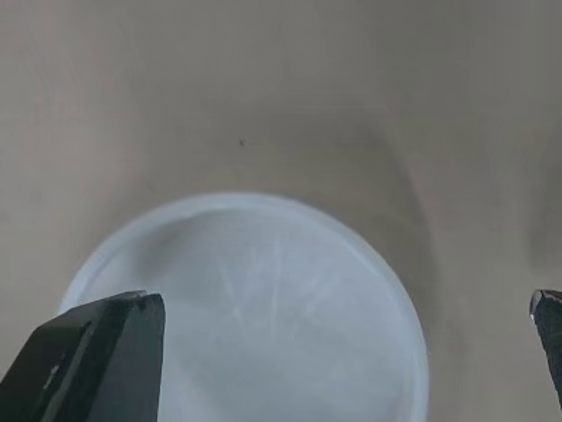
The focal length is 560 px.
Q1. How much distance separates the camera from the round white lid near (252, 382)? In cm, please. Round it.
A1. 11

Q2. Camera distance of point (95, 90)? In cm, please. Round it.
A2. 11

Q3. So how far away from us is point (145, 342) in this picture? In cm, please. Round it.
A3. 9

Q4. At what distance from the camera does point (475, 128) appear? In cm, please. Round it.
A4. 11

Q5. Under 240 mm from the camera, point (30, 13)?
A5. Yes.

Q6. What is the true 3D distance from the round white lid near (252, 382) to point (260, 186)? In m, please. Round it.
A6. 0.04

